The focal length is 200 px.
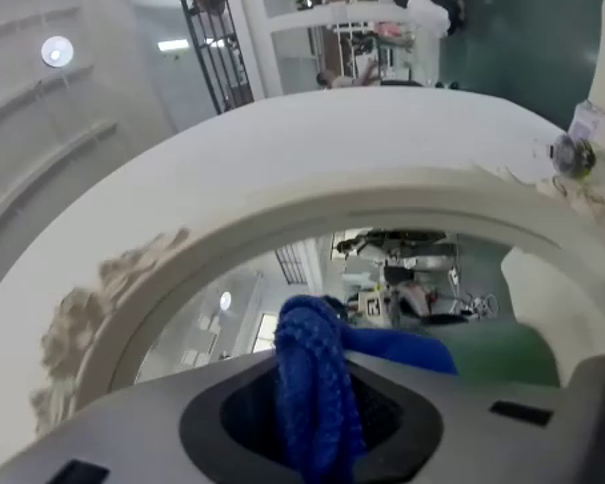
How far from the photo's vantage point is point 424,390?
5.6cm

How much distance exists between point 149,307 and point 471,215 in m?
0.365

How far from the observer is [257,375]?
76 millimetres

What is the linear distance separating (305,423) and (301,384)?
0.017m

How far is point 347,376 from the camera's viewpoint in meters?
0.078

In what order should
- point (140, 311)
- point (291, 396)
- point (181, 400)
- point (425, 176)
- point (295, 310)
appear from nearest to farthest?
point (181, 400) → point (291, 396) → point (295, 310) → point (140, 311) → point (425, 176)

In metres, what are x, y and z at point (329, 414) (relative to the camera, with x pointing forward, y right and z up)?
(0.066, 0.011, -0.069)

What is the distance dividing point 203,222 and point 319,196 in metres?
0.127

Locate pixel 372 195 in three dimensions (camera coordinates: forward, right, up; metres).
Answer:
(0.207, 0.075, 0.050)

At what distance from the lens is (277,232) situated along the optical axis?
8.91 inches

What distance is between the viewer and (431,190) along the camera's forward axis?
0.192 meters

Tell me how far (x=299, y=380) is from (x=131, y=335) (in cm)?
19.1

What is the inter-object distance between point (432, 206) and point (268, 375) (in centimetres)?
22.6

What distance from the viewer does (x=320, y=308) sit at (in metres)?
0.098

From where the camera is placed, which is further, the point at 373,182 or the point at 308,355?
the point at 373,182

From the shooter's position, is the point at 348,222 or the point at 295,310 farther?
the point at 348,222

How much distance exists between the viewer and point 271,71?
8.686ft

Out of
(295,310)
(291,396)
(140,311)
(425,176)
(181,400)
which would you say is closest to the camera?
(181,400)

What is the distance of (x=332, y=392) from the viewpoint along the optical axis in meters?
0.071

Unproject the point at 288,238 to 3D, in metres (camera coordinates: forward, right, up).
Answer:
(0.237, -0.016, 0.005)

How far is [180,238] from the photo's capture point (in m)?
0.192

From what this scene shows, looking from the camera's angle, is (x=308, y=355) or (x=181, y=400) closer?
(x=181, y=400)

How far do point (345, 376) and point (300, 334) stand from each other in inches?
1.10
